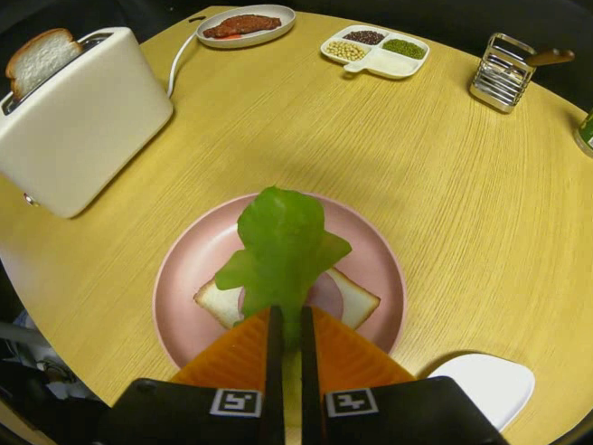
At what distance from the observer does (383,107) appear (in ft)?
1.095

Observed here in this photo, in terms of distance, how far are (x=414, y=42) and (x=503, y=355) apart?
524mm

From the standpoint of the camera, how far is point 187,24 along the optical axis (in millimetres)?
540

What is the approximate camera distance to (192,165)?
1.051 feet

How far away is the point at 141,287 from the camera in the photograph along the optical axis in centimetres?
26.0

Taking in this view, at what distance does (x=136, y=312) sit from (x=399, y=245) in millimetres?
258

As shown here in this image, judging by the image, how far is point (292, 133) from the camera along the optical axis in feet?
1.071

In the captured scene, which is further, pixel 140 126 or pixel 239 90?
pixel 239 90

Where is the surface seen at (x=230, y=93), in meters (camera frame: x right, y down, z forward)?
(-0.093, -0.207, 0.374)

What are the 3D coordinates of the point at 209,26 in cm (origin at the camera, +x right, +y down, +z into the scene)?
(-18.5, -46.3, 46.9)

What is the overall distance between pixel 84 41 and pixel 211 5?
1.974ft

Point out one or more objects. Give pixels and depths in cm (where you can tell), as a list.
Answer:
- pink round plate [179, 294]: 23.6 cm
- cream-coloured pop-up toaster [75, 122]: 22.5 cm
- round light-wood tabletop [432, 158]: 29.2 cm
- bright green lettuce-like leaf [282, 249]
- white tray [491, 384]: 17.3 cm

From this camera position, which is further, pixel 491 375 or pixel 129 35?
pixel 129 35

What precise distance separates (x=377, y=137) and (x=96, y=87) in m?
0.314

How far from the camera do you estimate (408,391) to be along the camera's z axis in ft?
0.228

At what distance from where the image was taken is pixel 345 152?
306mm

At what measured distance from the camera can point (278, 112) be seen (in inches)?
13.56

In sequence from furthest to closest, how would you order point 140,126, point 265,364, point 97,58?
point 140,126 > point 97,58 > point 265,364
